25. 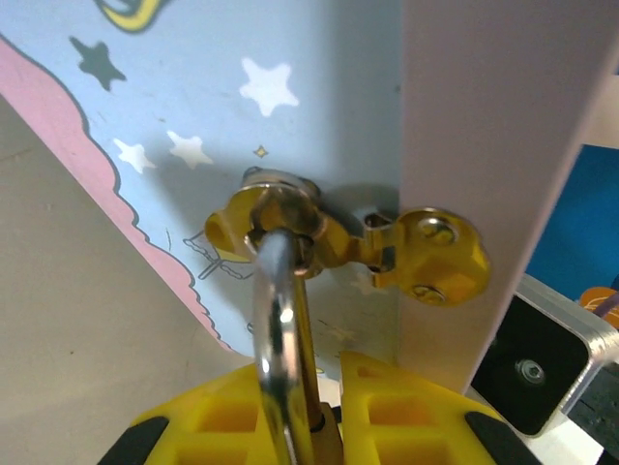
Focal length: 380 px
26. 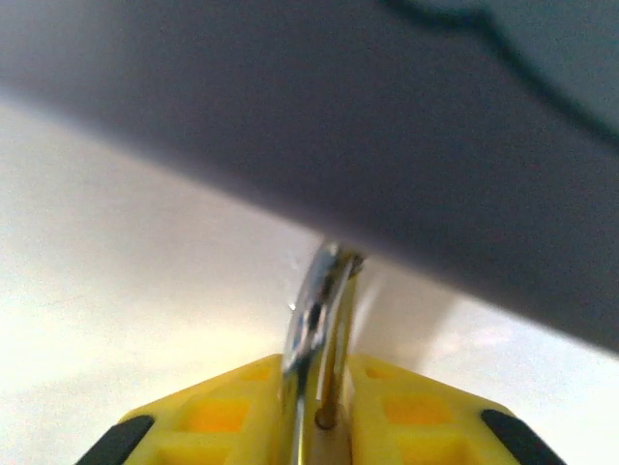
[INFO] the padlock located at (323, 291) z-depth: 9.5 centimeters
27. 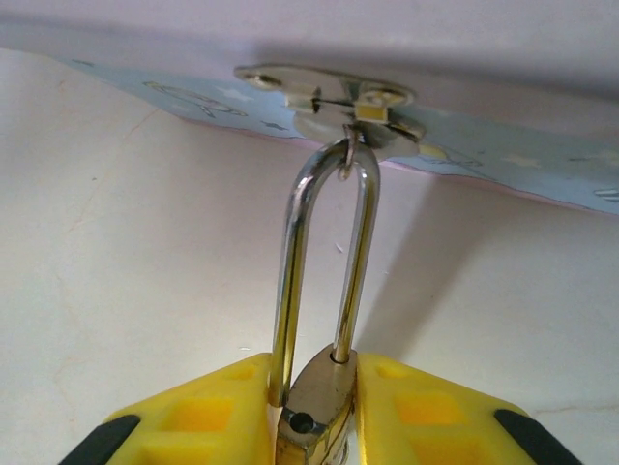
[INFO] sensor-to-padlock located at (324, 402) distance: 8.2 centimeters
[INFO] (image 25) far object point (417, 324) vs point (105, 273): point (105, 273)
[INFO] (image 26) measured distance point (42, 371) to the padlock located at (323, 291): 7.2 centimeters
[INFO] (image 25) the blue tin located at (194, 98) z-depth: 5.6 centimeters
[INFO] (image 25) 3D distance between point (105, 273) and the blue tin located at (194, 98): 6.7 centimeters
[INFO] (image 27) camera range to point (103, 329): 14.5 centimeters
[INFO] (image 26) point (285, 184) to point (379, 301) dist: 3.8 centimeters
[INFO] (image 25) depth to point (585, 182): 55.4 centimeters
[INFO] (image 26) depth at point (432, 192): 9.4 centimeters
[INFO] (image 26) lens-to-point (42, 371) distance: 9.3 centimeters
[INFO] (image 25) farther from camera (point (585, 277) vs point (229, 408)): point (585, 277)
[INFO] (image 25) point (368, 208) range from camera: 6.1 centimeters
